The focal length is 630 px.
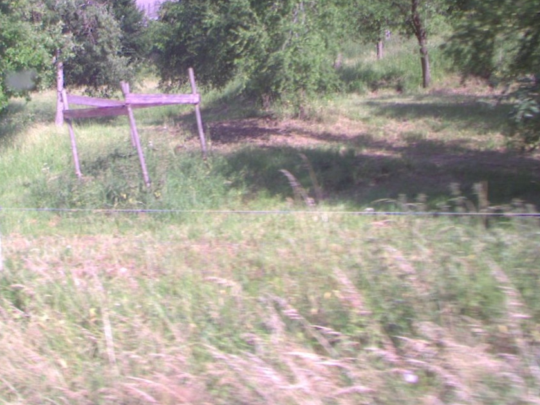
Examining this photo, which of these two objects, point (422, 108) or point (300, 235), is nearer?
point (300, 235)

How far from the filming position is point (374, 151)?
13.6 meters

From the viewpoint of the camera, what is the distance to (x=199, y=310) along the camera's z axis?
537 centimetres

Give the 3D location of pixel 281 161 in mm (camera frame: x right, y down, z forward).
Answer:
(186, -720, 11833)

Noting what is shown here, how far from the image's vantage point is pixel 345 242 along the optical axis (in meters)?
7.23

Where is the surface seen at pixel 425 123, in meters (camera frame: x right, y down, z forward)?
(3.71, -1.83, 16.16)

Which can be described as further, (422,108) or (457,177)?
(422,108)

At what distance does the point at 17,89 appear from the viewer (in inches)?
534

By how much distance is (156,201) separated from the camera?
31.4 ft

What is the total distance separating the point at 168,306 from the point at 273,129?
11.7 metres

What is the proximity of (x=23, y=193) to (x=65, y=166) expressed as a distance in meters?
1.34

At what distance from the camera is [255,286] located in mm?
5434

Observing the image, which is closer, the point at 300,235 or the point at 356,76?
the point at 300,235

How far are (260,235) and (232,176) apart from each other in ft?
10.2

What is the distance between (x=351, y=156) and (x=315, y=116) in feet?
17.4

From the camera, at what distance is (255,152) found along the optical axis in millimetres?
13821

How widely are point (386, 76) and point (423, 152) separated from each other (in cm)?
1433

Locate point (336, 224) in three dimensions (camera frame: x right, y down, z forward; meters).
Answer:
(0.82, 0.27, 8.29)

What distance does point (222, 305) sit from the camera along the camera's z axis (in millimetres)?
5287

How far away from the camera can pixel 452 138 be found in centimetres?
1416

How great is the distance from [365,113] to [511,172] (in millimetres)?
6934

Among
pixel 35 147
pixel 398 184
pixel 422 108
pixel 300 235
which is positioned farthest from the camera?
pixel 422 108

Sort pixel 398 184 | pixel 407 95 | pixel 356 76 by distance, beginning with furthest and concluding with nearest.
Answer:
pixel 356 76 > pixel 407 95 > pixel 398 184
